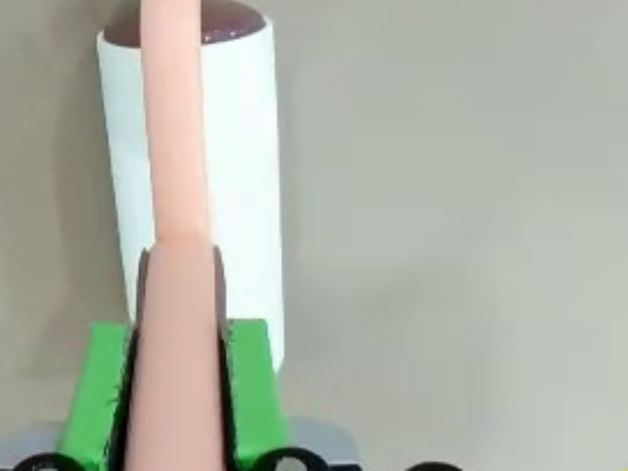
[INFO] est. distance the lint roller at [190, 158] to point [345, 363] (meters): 0.178
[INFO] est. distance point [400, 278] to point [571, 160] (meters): 0.112
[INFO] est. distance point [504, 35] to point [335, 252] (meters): 0.110
